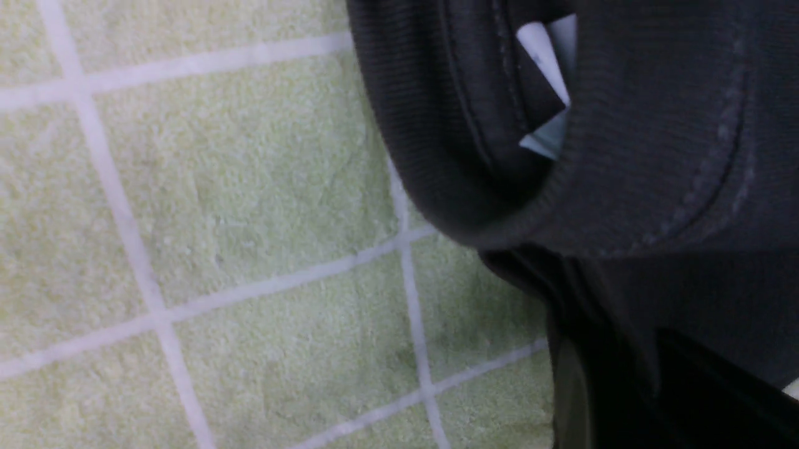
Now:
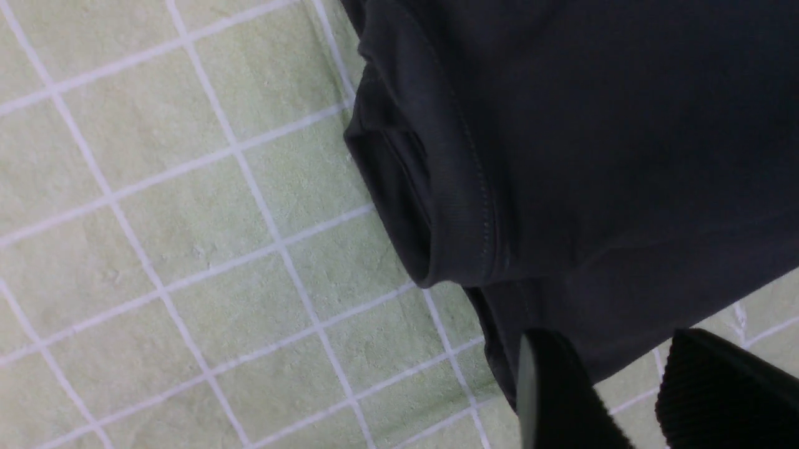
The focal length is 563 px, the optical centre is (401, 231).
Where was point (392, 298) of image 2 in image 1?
[348, 276]
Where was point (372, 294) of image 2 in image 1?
[309, 264]
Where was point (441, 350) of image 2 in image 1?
[418, 388]
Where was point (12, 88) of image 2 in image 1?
out of view
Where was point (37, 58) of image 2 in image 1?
out of view
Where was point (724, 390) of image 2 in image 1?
on the gripper
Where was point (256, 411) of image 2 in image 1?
out of view
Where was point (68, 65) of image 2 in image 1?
out of view
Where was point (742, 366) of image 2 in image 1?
on the gripper
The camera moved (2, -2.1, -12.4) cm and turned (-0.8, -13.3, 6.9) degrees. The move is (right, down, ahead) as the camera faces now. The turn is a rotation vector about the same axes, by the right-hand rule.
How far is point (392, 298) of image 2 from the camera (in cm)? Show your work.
Same point in image 1: (348, 276)
Lens distortion: small
Corrected for the turn = (348, 276) rotated by (0.8, 13.3, -6.9) degrees = (484, 266)
Shift in x = 484 - 392 = 92 px
Pixels from centre = 484 - 401 = 83 px
Depth = (focal length * move right - pixels from centre * move ahead) / shift = (563 * 2 - 83 * (-12.4)) / 92 = (1126 - (-1029.2)) / 92 = 2155.2 / 92 = 23.4 cm
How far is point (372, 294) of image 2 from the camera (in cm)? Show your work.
Same point in image 1: (309, 264)
Lens distortion: small
Corrected for the turn = (309, 264) rotated by (0.8, 13.3, -6.9) degrees = (444, 259)
Shift in x = 444 - 372 = 72 px
Pixels from centre = 444 - 401 = 43 px
Depth = (focal length * move right - pixels from centre * move ahead) / shift = (563 * 2 - 43 * (-12.4)) / 72 = (1126 - (-533.2)) / 72 = 1659.2 / 72 = 23.0 cm
